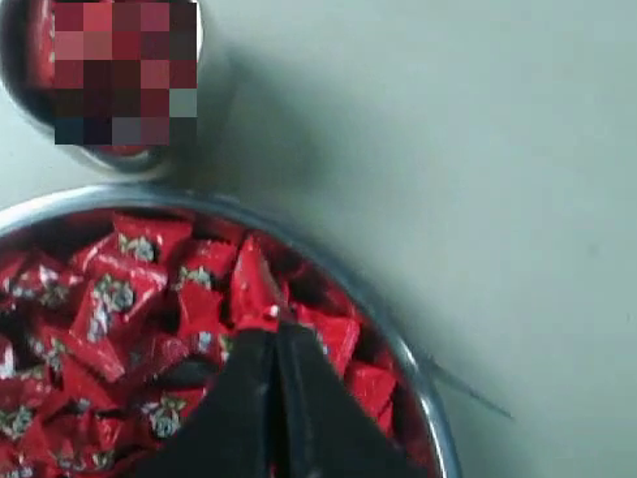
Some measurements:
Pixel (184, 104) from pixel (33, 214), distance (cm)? 7.5 centimeters
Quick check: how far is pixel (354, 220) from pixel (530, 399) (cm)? 9.9 centimeters
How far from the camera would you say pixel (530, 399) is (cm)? 26.6 centimeters
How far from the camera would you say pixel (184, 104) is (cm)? 20.3 centimeters
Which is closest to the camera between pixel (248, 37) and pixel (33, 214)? pixel (33, 214)
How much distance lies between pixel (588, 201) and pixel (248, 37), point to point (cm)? 15.7 centimeters
